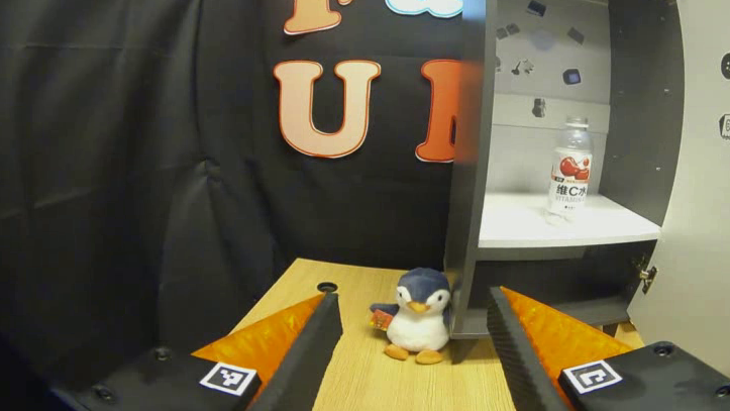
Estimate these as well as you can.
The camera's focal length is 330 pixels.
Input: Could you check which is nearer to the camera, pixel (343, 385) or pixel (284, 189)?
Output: pixel (343, 385)
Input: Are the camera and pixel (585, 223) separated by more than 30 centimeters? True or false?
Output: True.
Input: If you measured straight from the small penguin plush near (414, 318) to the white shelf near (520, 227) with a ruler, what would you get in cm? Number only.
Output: 27.4
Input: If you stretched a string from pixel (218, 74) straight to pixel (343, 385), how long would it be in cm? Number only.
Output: 99.7
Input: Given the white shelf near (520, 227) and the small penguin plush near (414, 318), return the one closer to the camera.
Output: white shelf
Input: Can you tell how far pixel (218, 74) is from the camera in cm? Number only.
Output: 87.2
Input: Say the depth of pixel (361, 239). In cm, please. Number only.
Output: 101.1
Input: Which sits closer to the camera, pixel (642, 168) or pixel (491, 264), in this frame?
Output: pixel (642, 168)
